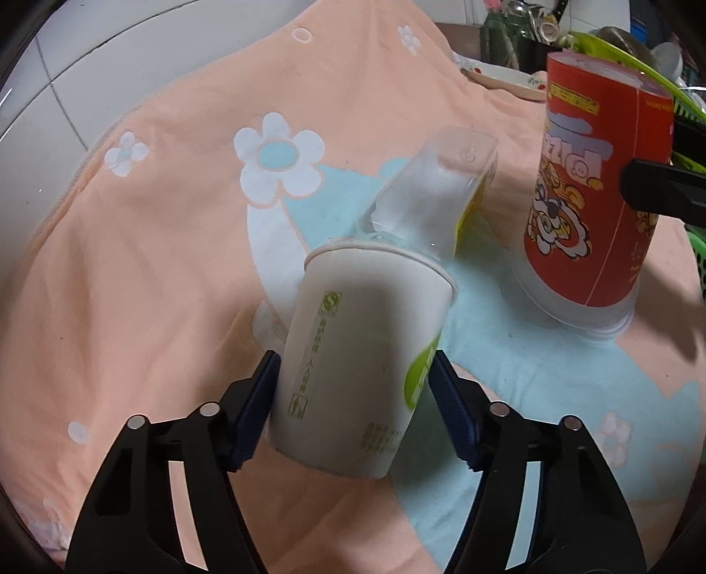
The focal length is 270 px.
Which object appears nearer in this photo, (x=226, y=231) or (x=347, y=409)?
(x=347, y=409)

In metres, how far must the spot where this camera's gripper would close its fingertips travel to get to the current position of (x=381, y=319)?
0.047

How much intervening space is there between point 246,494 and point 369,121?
34.2 centimetres

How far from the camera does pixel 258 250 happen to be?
0.203m

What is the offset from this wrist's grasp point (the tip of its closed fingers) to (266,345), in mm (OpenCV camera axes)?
(-54, 2, 30)

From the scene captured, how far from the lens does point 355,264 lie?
0.319 feet

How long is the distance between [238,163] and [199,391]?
18.2 centimetres

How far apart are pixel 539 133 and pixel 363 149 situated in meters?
0.224

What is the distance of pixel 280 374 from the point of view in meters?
0.099

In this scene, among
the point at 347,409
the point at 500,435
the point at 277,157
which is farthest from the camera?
the point at 277,157

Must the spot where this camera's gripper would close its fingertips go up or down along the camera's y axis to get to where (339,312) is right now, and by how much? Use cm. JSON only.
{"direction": "up", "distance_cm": 2.5}

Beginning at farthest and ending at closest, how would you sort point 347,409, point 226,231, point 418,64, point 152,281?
1. point 418,64
2. point 226,231
3. point 152,281
4. point 347,409

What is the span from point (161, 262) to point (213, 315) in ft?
0.182

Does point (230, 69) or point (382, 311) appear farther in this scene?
point (230, 69)

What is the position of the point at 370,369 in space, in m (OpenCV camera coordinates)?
(0.005, 0.028, 0.087)

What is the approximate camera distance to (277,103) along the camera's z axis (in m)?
0.213

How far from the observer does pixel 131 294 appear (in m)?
0.142

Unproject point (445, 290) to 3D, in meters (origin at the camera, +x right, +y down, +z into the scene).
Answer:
(0.035, 0.002, 0.103)

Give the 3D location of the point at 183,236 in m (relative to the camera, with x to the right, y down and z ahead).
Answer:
(-0.126, -0.036, 0.170)

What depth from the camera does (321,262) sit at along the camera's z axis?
10.6 cm

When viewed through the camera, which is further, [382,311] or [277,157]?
[277,157]

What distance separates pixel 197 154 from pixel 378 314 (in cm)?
18.6

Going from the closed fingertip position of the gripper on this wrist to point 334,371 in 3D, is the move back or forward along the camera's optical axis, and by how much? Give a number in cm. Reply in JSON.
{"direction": "back", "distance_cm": 4.4}

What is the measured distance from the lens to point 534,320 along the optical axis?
13.8 centimetres

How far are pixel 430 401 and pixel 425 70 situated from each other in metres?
0.367

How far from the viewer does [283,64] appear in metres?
0.202

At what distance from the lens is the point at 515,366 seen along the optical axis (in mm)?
127
